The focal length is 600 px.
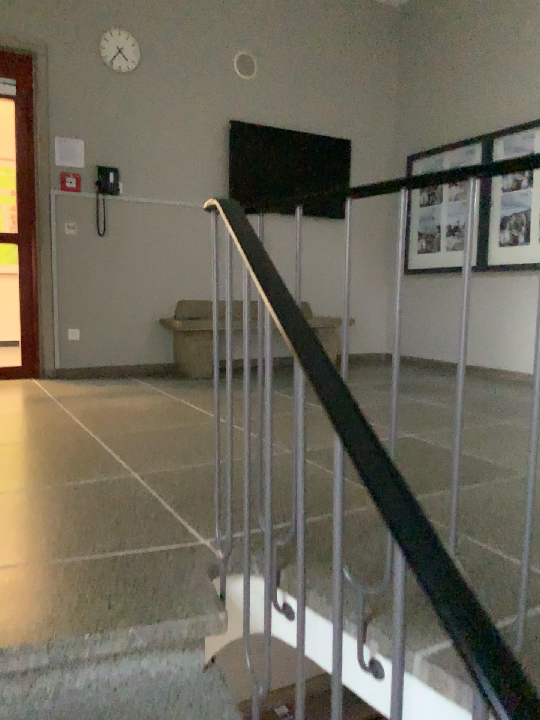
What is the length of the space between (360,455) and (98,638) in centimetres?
85

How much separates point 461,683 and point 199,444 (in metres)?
1.68

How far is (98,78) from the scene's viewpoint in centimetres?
459

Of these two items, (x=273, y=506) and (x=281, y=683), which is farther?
(x=273, y=506)

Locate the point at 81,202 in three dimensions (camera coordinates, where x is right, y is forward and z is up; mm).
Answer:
(-1450, 4617, 1158)

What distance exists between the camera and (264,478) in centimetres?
114

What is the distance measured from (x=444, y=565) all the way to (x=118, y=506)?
1476 mm

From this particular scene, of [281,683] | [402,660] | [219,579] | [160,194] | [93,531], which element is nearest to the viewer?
[281,683]

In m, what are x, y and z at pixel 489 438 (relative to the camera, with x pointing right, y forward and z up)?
(1.03, 2.78, -0.40)

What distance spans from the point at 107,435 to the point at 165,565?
1.39 meters

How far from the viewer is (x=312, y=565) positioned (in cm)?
160

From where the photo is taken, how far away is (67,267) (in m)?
4.62

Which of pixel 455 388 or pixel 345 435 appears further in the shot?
pixel 455 388

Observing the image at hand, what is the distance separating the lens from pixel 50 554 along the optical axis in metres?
1.55

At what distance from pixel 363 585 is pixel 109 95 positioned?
4.36m

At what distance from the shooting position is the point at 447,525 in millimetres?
1743

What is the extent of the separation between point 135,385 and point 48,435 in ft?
5.33

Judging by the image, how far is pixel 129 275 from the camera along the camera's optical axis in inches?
192

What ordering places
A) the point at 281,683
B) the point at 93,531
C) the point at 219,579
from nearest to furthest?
the point at 281,683 < the point at 219,579 < the point at 93,531

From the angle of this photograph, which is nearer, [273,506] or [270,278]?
[270,278]

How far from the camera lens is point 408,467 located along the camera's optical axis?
2.44 metres

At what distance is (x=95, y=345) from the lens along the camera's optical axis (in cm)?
479

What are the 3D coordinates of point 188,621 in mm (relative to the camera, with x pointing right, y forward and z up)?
(-176, 1306, -590)
